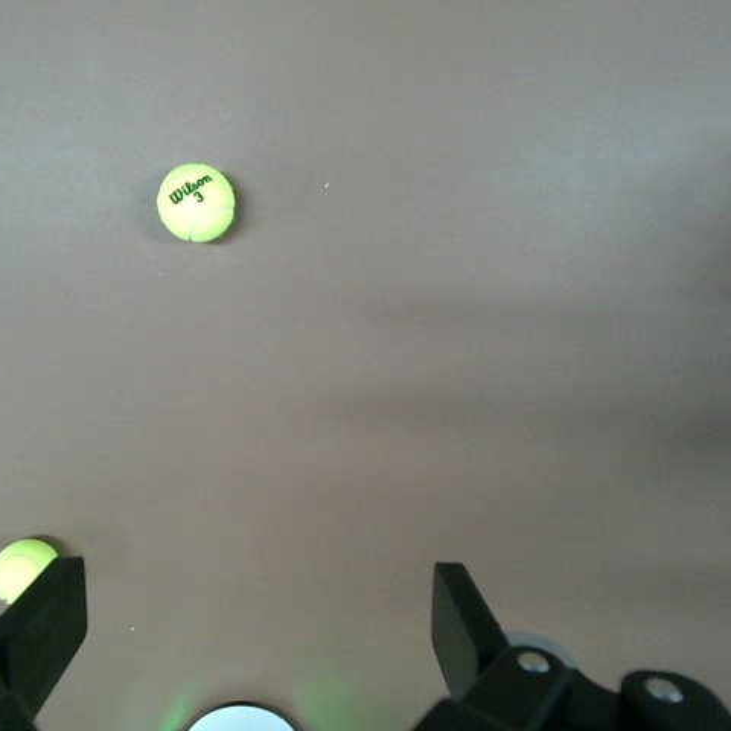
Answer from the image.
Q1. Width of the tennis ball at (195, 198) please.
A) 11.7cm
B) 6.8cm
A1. B

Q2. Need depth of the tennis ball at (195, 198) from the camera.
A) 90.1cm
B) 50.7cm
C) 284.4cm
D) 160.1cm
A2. B

